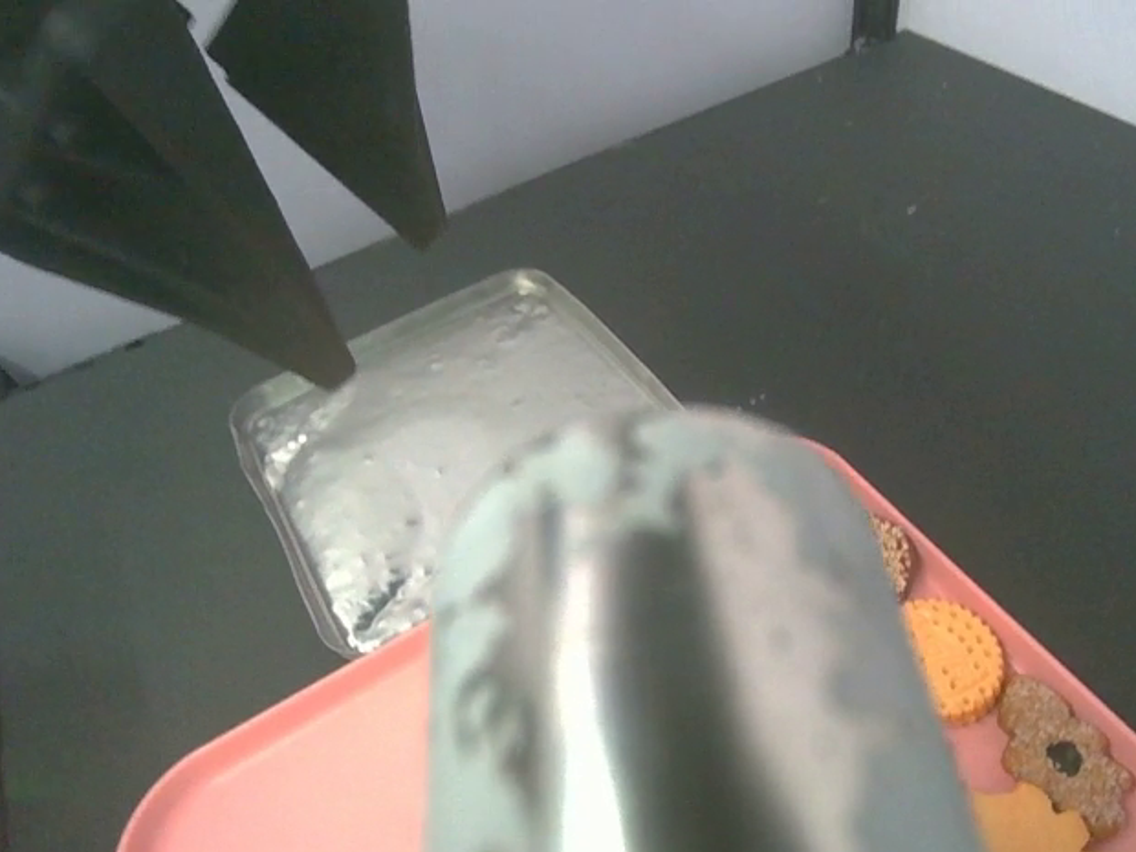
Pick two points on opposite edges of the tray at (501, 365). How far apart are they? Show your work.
True size ≈ 19.0 cm
Opposite edges: (280, 535), (635, 357)
Apparent size = √((635 − 280)² + (535 − 357)²) = 397 px
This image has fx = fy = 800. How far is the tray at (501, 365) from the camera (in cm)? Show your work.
Distance from the camera = focal length × true size ÷ apparent size = 800 × 19.0 ÷ 397 = 38.3 cm
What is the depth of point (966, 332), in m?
0.42
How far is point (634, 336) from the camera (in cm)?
43.6
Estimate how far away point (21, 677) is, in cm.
32.4
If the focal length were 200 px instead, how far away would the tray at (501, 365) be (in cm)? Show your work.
Distance from the camera = focal length × true size ÷ apparent size = 200 × 19.0 ÷ 397 = 9.6 cm
